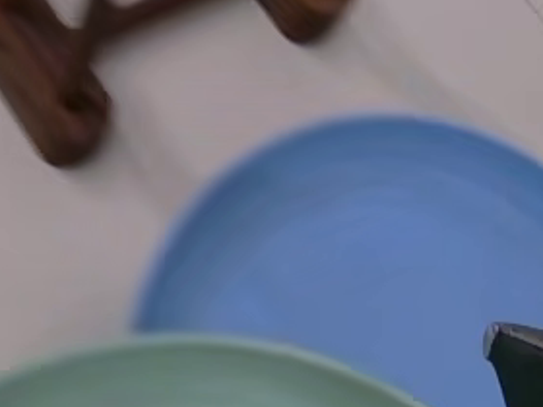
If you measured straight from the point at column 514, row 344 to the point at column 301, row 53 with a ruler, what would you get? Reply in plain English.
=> Close to 20.3 centimetres.
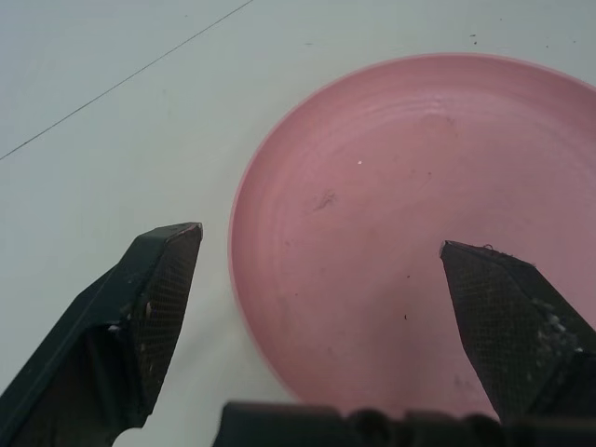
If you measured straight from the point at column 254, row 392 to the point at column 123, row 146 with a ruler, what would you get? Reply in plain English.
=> Close to 16.6 centimetres.
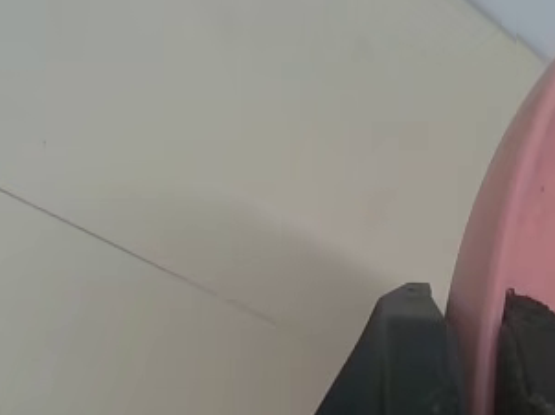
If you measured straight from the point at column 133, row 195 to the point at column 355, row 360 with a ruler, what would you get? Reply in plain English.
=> Close to 17.5 centimetres.
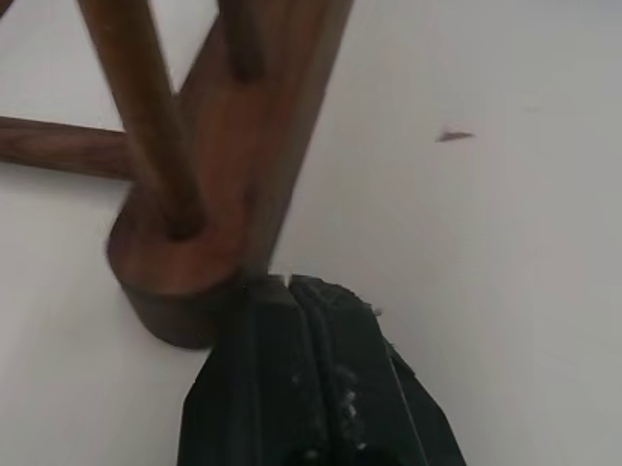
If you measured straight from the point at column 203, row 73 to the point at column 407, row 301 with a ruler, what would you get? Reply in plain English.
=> Close to 5.8 centimetres.
